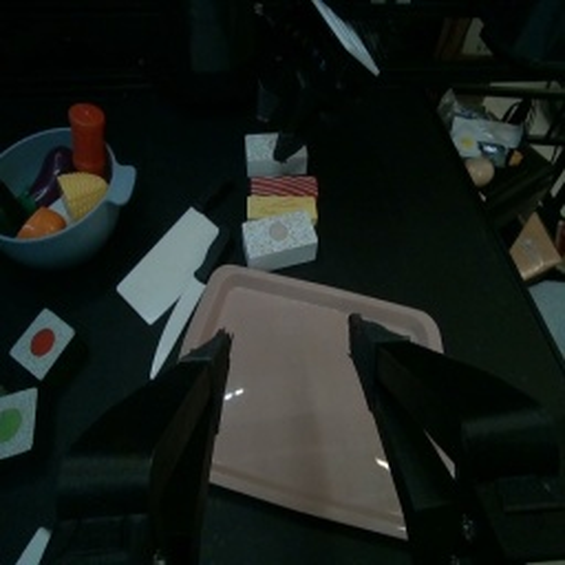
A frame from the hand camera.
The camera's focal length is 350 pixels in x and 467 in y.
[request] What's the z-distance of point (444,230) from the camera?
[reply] About 0.400 metres.
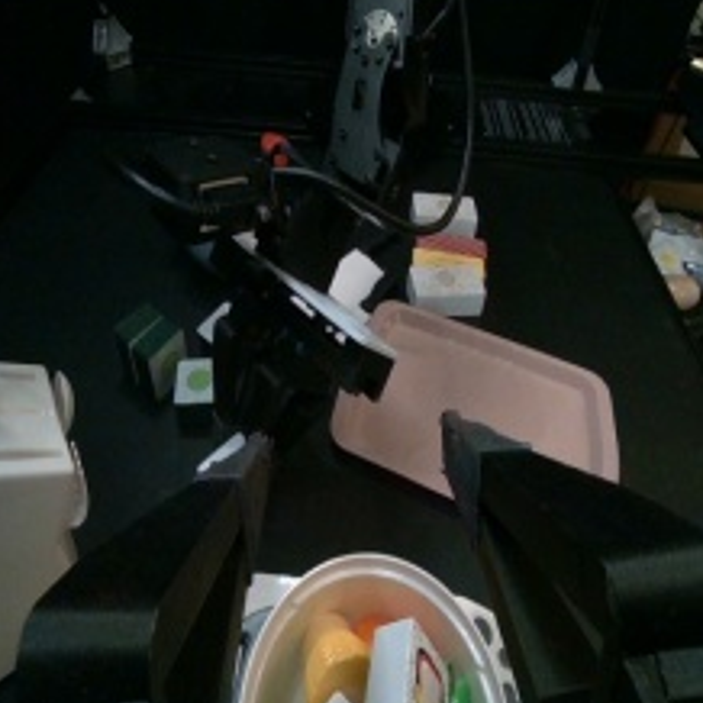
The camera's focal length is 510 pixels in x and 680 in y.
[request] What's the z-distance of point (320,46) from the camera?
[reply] About 0.854 metres.
